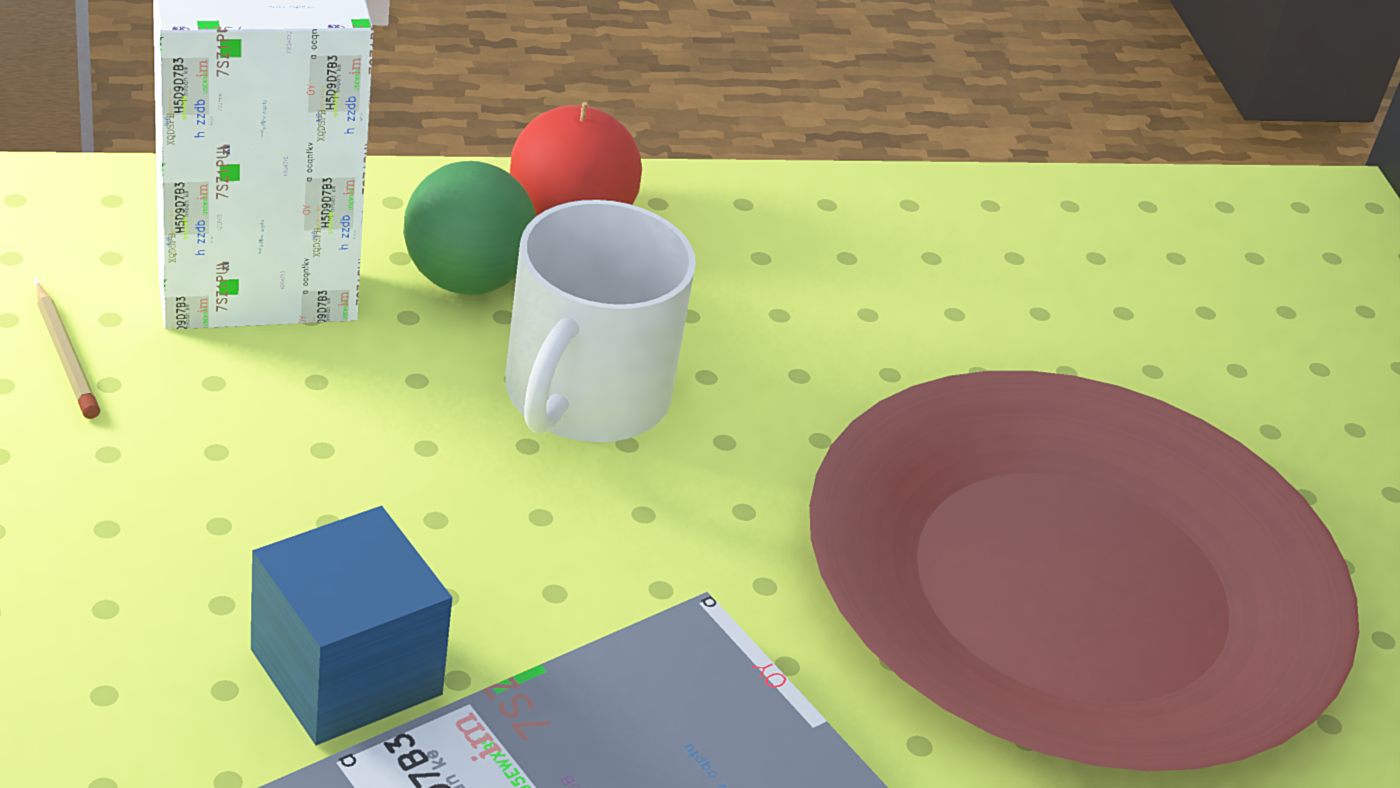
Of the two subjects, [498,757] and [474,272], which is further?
[474,272]

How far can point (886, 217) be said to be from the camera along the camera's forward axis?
1.235m

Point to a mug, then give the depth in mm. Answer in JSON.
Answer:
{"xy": [596, 344], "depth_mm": 1023}

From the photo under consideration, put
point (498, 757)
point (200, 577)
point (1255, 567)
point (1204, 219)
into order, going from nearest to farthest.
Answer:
point (498, 757)
point (200, 577)
point (1255, 567)
point (1204, 219)

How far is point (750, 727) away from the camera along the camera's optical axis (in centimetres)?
91.8

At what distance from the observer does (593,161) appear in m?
1.139

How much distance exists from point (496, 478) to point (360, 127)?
17.3cm

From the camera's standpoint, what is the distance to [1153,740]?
3.112 feet

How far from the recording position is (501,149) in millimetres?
2737

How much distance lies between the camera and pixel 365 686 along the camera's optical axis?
896 millimetres

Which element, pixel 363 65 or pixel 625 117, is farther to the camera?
pixel 625 117

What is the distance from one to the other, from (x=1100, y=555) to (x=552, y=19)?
205.0 cm

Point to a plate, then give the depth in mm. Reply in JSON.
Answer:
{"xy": [1084, 570], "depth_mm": 1038}

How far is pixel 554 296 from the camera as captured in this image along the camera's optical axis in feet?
3.327

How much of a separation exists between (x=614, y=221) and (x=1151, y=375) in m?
0.298

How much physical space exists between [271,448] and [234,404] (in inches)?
1.36

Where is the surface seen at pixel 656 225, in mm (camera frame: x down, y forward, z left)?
(-80, 1067, 21)

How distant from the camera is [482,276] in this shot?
1099mm

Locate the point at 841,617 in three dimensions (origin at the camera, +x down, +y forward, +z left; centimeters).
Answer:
(9.9, 99.8, -6.3)
